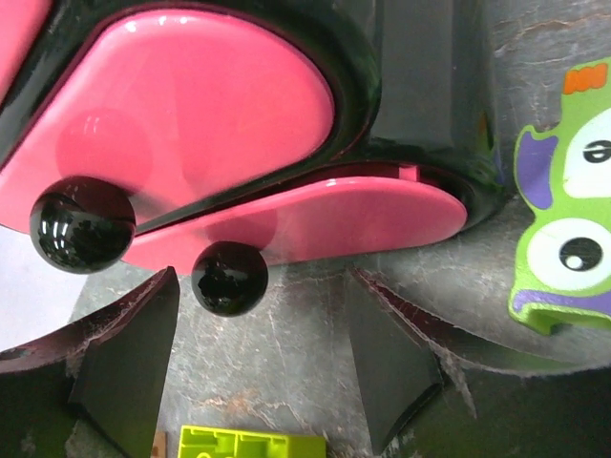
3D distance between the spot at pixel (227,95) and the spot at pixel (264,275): 9.0 cm.
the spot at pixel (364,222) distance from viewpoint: 12.4 cm.
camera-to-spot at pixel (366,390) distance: 12.1 cm.
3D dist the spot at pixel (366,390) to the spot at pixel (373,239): 4.6 cm.
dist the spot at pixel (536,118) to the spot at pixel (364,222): 6.5 cm.
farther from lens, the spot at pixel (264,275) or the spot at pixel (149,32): The spot at pixel (264,275).
